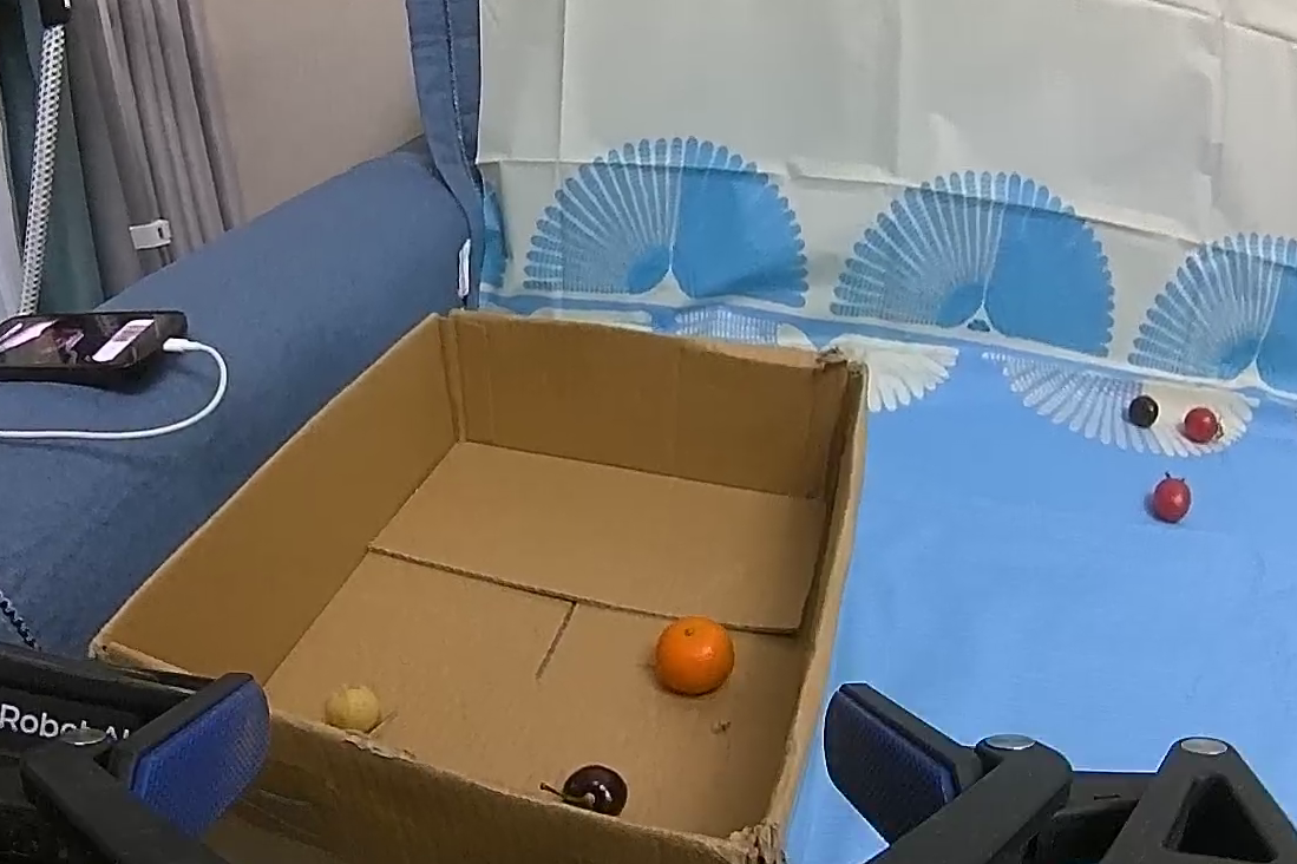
**Question:** Suppose the image is rotated 180 degrees. Which of the small orange fruit at [696, 649] or the red berry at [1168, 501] would end up nearer the bottom edge?
**Answer:** the red berry

**Question:** After rotating the image 180 degrees, is the small orange fruit at [696, 649] on the left or right of the red berry?
**Answer:** right

**Question:** Which side of the small orange fruit at [696, 649], left or right from the camera's view, can a gripper come in from sideways with no risk of bumping the red berry?
**Answer:** left

**Question:** Ranking the objects by how close they appear to the image's bottom edge, closest first, does the small orange fruit at [696, 649] rank above the red berry?
**Answer:** yes

